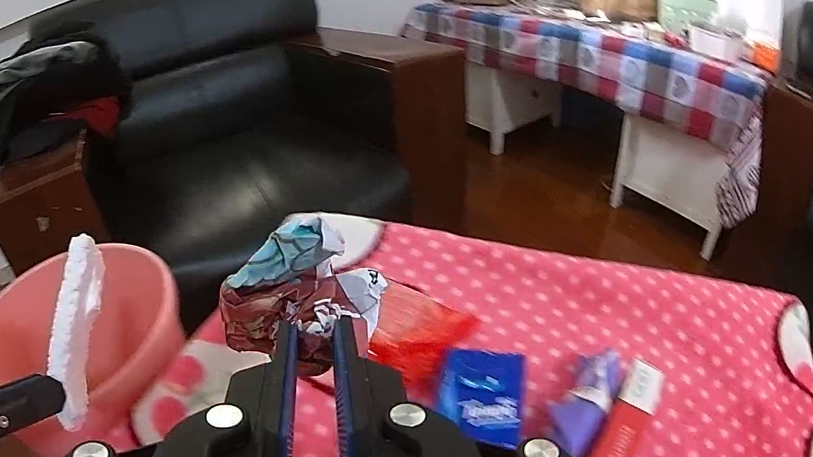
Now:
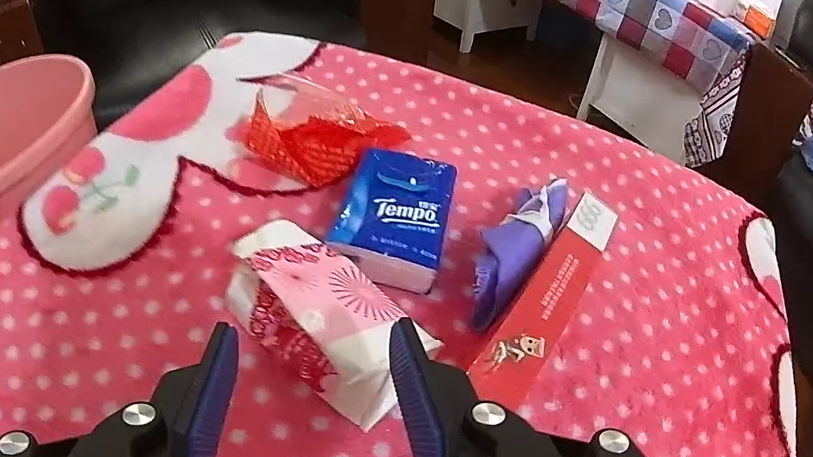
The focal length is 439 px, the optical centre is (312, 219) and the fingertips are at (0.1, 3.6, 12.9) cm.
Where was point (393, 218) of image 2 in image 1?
[479, 418]
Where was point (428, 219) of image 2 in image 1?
[508, 415]
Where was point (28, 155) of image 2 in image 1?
[131, 368]
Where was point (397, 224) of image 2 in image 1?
[483, 424]
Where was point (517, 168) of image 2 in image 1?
[574, 331]
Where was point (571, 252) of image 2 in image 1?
[626, 423]
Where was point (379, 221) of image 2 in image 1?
[467, 423]
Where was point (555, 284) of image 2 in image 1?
[615, 456]
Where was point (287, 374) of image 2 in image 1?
out of view
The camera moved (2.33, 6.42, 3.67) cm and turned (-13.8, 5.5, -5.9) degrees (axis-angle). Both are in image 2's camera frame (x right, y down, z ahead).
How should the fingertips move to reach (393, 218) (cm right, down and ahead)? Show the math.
Same point in image 1: (479, 418)
Lens distortion: too large to triangulate
Depth ≈ 20.3 cm
Right of the camera = (x - centre x) * depth / focal length = (393 - 312) * 20.3 / 439 = 3.7 cm
Down from the camera = (y - centre y) * depth / focal length = (218 - 219) * 20.3 / 439 = 0.0 cm
Offset = (right, down, depth) - fingertips = (3.7, 0.0, 20.3) - (0.1, 3.6, 12.9) = (3.6, -3.6, 7.4) cm
Is that point where the fingertips would close? no
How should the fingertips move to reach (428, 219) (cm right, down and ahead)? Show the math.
Same point in image 1: (508, 415)
Lens distortion: too large to triangulate
Depth ≈ 20.3 cm
Right of the camera = (x - centre x) * depth / focal length = (428 - 312) * 20.3 / 439 = 5.4 cm
Down from the camera = (y - centre y) * depth / focal length = (219 - 219) * 20.3 / 439 = 0.0 cm
Offset = (right, down, depth) - fingertips = (5.4, 0.0, 20.3) - (0.1, 3.6, 12.9) = (5.3, -3.6, 7.4) cm
Is that point where the fingertips would close? no
